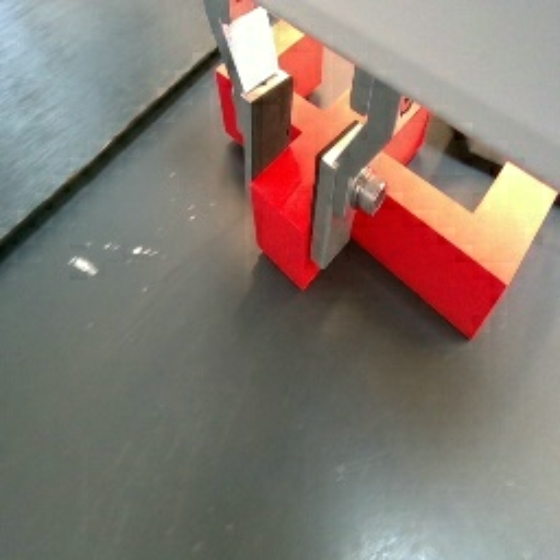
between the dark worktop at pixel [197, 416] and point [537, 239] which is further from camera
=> Point [537, 239].
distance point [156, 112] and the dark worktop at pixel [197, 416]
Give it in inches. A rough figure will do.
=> Approx. 7 inches.
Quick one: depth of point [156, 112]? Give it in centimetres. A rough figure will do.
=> Approx. 23 centimetres.
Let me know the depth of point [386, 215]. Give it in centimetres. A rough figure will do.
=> Approx. 15 centimetres.
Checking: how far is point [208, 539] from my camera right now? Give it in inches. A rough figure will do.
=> Approx. 5 inches.
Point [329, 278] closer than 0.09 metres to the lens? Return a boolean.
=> False
